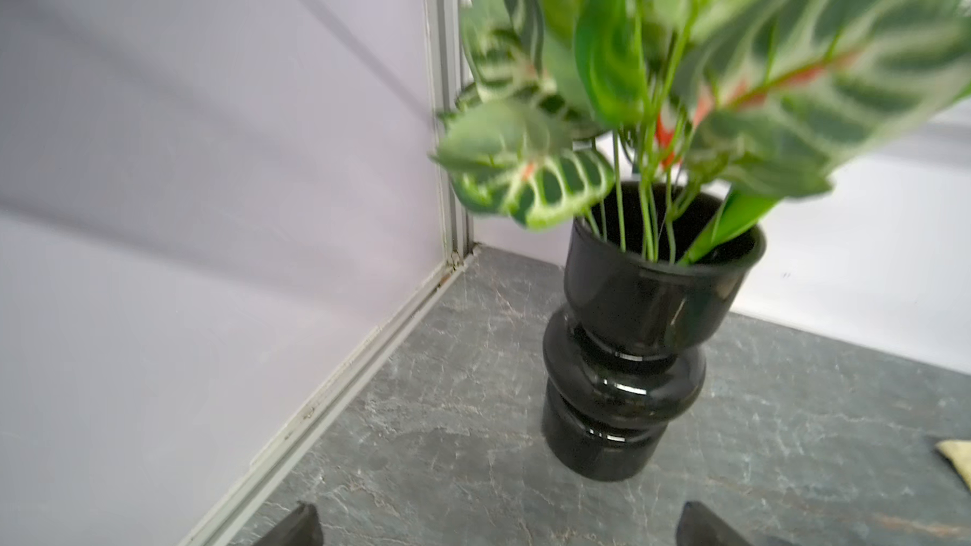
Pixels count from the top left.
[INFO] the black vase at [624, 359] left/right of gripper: Right
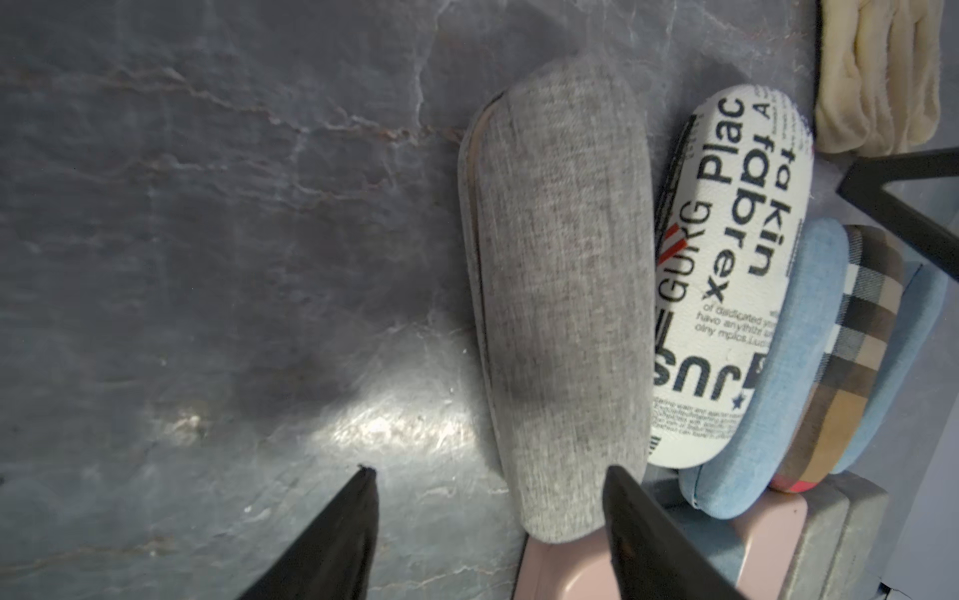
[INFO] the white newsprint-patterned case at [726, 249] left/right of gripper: Right
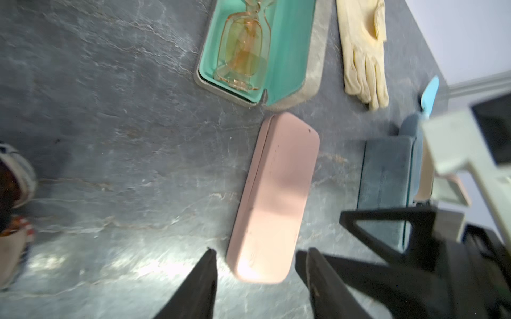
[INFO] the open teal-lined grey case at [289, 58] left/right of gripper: Right
